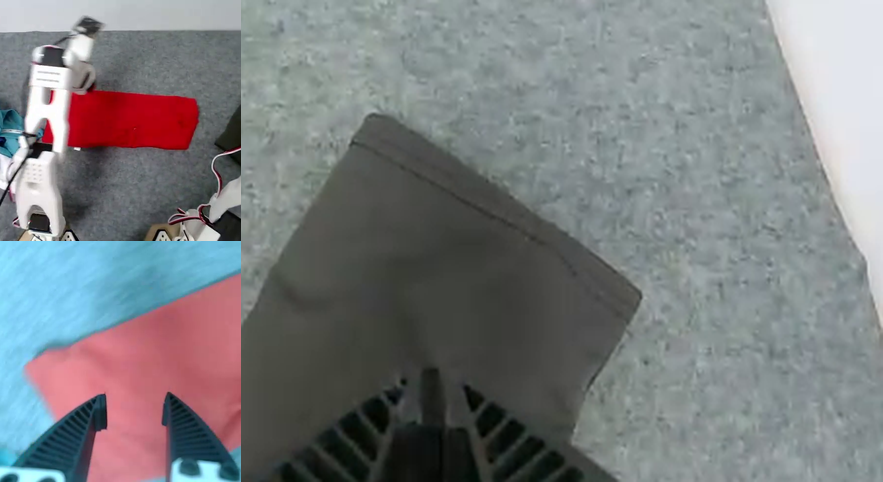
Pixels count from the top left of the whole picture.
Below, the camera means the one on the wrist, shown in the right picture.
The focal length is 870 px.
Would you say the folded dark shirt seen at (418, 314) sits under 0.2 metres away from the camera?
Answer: No
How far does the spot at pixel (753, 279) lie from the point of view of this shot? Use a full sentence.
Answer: The distance from the camera to the spot at pixel (753, 279) is 48.1 centimetres.
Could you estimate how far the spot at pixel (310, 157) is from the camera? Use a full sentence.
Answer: The camera sees the spot at pixel (310, 157) at a depth of 39.6 centimetres.
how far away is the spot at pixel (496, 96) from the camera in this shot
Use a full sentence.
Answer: The spot at pixel (496, 96) appears at a camera distance of 45.2 centimetres.
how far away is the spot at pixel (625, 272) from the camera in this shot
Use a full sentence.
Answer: From the lens, the spot at pixel (625, 272) is about 44.7 centimetres away.
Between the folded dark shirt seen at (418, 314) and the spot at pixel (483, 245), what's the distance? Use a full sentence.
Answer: Taking depth into account, the folded dark shirt seen at (418, 314) and the spot at pixel (483, 245) are 4.4 centimetres apart.
